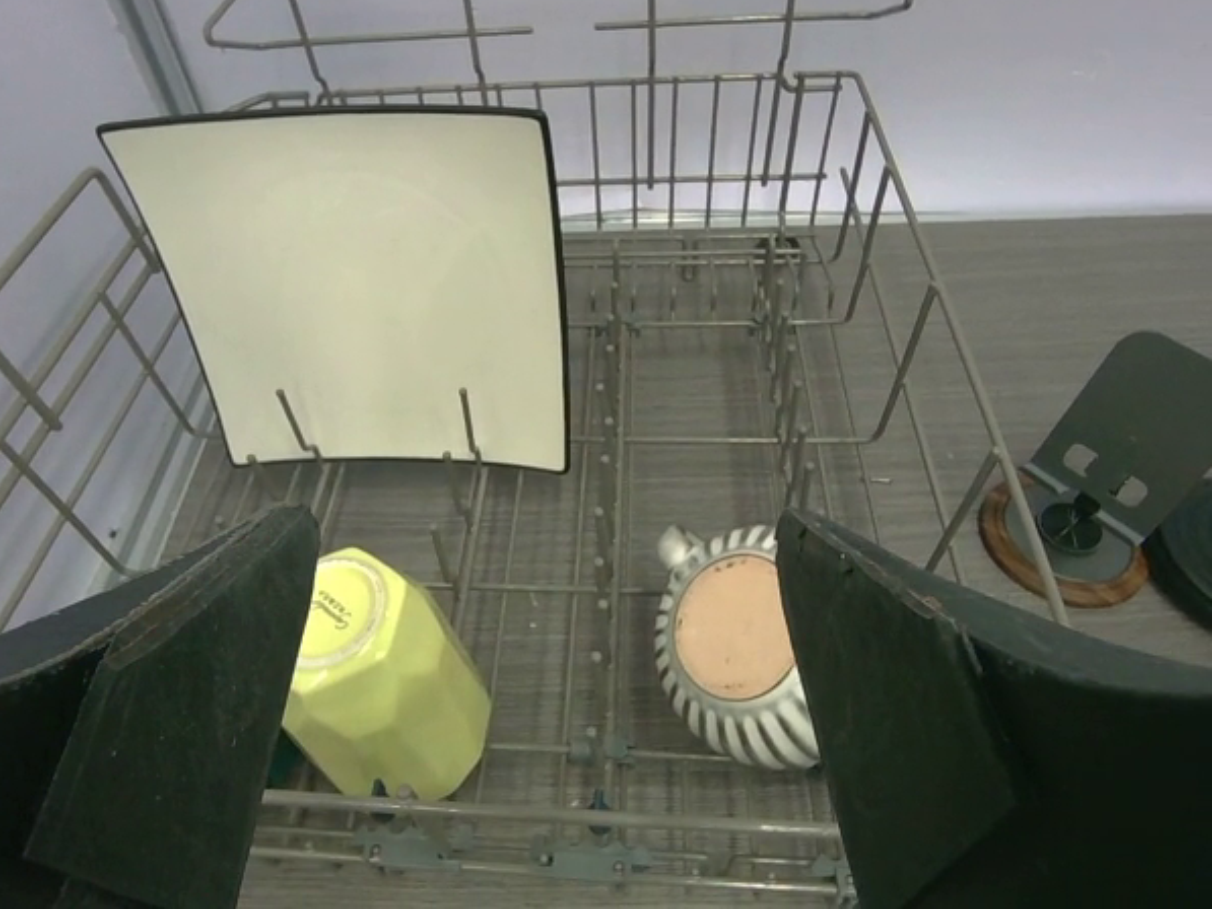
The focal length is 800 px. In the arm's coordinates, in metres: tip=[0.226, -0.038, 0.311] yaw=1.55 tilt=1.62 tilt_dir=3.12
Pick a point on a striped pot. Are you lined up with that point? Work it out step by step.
Striped pot: pixel (735, 646)
Spot straight below the gripper: (584, 845)
Offset right in the image ~ 0.063 m
Offset up in the image ~ 0.061 m
Image right, in the arm's axes = (cos(yaw), sin(yaw)) = (cos(1.55), sin(1.55)) = (0.021, 1.000)
Image up, in the arm's axes = (-sin(yaw), cos(yaw)) = (-1.000, 0.021)
Move = offset right * image right + offset up * image up = 0.063 * (0.021, 1.000) + 0.061 * (-1.000, 0.021) = (-0.060, 0.064) m
Goal = tip + move = (0.226, -0.038) + (-0.060, 0.064) = (0.166, 0.026) m
Distance to move = sqrt((-0.060)**2 + 0.064**2) = 0.088 m
Lined up (within 0.02 m)? 0.088 >= 0.02, so no
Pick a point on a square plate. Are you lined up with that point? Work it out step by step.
Square plate: pixel (350, 270)
Spot straight below the gripper: (584, 845)
Offset right in the image ~ -0.112 m
Offset up in the image ~ 0.250 m
Image right, in the arm's axes = (cos(yaw), sin(yaw)) = (cos(1.55), sin(1.55)) = (0.021, 1.000)
Image up, in the arm's axes = (-sin(yaw), cos(yaw)) = (-1.000, 0.021)
Move = offset right * image right + offset up * image up = -0.112 * (0.021, 1.000) + 0.250 * (-1.000, 0.021) = (-0.252, -0.107) m
Goal = tip + move = (0.226, -0.038) + (-0.252, -0.107) = (-0.026, -0.145) m
Distance to move = sqrt((-0.252)**2 + (-0.107)**2) = 0.274 m
Lined up (within 0.02 m)? 0.274 >= 0.02, so no
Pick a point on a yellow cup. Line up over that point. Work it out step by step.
Yellow cup: pixel (376, 676)
Spot straight below the gripper: (584, 845)
Offset right in the image ~ -0.074 m
Offset up in the image ~ 0.044 m
Image right, in the arm's axes = (cos(yaw), sin(yaw)) = (cos(1.55), sin(1.55)) = (0.021, 1.000)
Image up, in the arm's axes = (-sin(yaw), cos(yaw)) = (-1.000, 0.021)
Move = offset right * image right + offset up * image up = -0.074 * (0.021, 1.000) + 0.044 * (-1.000, 0.021) = (-0.046, -0.073) m
Goal = tip + move = (0.226, -0.038) + (-0.046, -0.073) = (0.180, -0.111) m
Distance to move = sqrt((-0.046)**2 + (-0.073)**2) = 0.086 m
Already lined up (within 0.02 m)? 0.086 >= 0.02, so no
